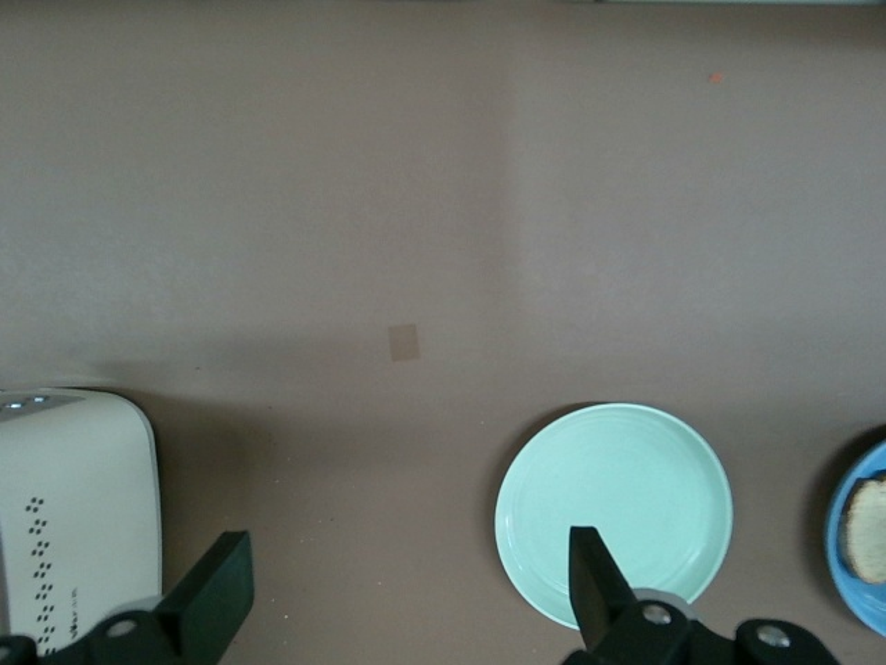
Q: How far is the toaster @ (68, 513) from the end of the gripper fingers?
1) 19.9 inches 2) 11.4 inches 3) 60.9 inches 4) 34.8 inches
A: 2) 11.4 inches
Q: Along the approach axis only, how far from the fingertips to the mint-green plate @ (613, 513)?
1) 11.4 inches 2) 54.7 inches 3) 5.2 inches 4) 25.0 inches
A: 1) 11.4 inches
Q: To get my fingers lined up with the mint-green plate @ (613, 513), which way and how far do I move sideways?
1) 6.1 inches to the right 2) 6.1 inches to the left
A: 1) 6.1 inches to the right
